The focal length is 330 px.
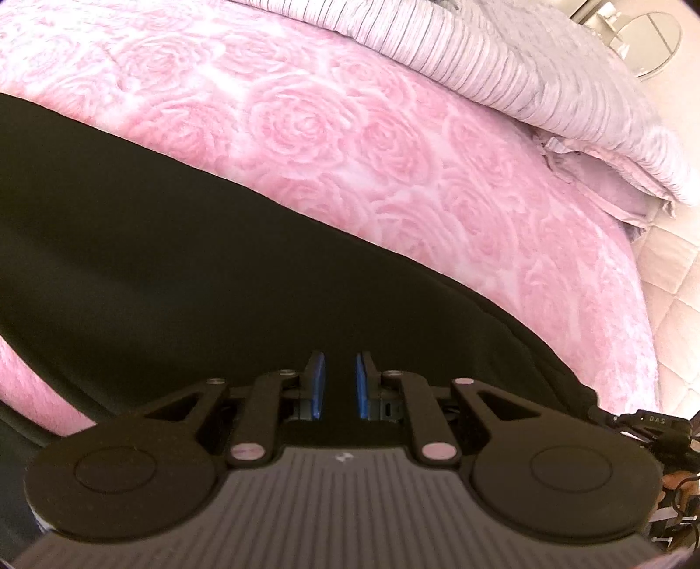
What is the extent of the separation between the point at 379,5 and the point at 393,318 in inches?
17.62

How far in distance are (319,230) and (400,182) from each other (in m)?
0.127

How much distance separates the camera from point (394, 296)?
25.9 centimetres

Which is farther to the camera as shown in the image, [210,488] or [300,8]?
[300,8]

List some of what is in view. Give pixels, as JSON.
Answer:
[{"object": "round glass-topped table", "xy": [647, 39]}]

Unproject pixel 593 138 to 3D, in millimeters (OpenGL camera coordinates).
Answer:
(449, 262, -422)

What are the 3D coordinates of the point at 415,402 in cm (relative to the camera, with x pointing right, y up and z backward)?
(1.9, -3.2, -8.3)

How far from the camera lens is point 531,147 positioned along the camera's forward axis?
0.523 m

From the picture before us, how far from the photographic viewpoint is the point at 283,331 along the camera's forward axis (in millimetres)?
219

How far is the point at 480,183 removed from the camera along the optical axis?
397 mm

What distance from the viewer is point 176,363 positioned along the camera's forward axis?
183mm

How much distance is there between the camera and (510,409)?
0.078m

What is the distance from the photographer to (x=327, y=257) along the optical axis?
0.255 meters

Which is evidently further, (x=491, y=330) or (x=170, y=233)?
(x=491, y=330)

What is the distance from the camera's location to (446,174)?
0.373m

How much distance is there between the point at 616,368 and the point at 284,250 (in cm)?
55.7

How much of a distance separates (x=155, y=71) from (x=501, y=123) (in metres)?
0.552
